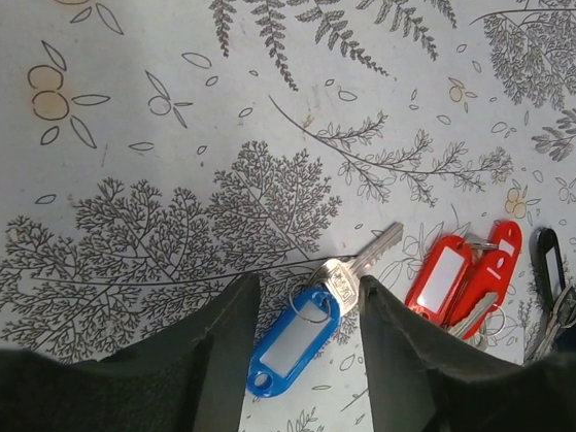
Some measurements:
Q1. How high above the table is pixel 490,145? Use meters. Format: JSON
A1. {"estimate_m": 0.000}

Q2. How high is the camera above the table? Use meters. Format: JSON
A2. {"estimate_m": 0.146}

